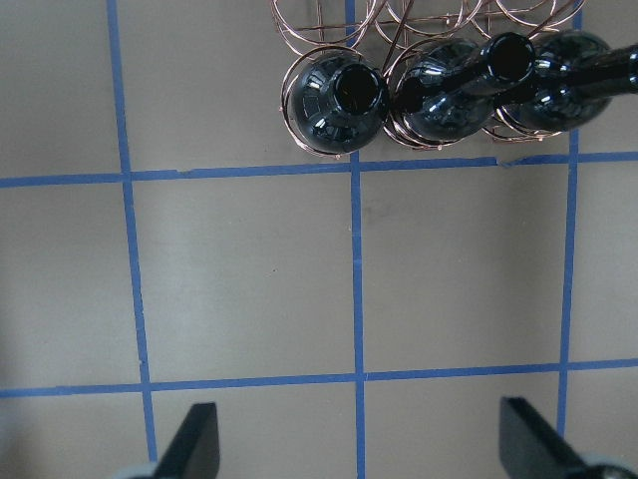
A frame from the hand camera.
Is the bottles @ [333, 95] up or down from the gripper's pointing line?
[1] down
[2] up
2
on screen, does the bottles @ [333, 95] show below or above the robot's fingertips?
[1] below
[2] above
2
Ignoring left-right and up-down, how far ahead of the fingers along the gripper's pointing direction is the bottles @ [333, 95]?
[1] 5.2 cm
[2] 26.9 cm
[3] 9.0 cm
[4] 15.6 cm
3
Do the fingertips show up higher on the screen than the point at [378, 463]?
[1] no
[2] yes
2
